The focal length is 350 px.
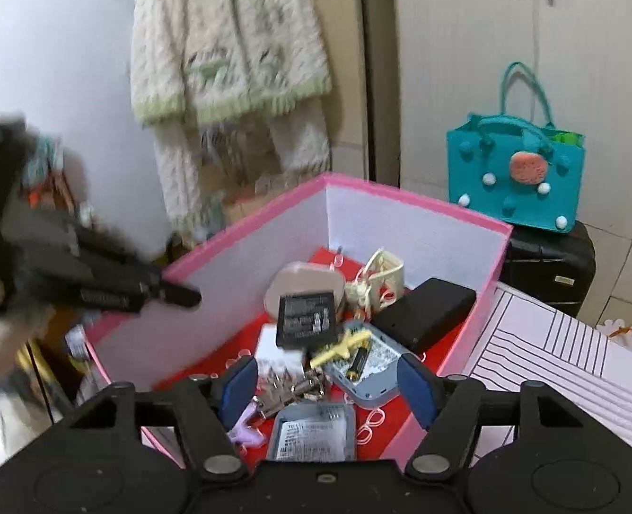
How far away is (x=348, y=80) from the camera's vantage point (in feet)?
3.360

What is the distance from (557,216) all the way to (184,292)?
2.381 ft

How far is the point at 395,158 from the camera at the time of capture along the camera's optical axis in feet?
3.938

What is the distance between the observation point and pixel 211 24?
28.41 inches

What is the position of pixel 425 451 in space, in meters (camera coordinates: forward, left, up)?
(0.057, -0.021, -0.037)

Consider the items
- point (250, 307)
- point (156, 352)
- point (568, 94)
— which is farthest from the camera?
point (568, 94)

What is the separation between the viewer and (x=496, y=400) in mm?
79

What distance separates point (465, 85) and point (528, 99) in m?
0.161

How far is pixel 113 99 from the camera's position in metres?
1.100

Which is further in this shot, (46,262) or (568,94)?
(568,94)

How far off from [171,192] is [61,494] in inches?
38.68

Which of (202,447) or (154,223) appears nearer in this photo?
(202,447)

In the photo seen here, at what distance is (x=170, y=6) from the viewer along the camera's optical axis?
0.637 meters

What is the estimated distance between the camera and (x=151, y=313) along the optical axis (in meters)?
0.247

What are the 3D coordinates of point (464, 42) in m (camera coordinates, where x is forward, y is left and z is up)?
(0.683, -0.351, 0.527)

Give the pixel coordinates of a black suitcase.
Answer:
(548,263)

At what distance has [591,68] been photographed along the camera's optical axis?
52.9 cm

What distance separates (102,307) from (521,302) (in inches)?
15.33
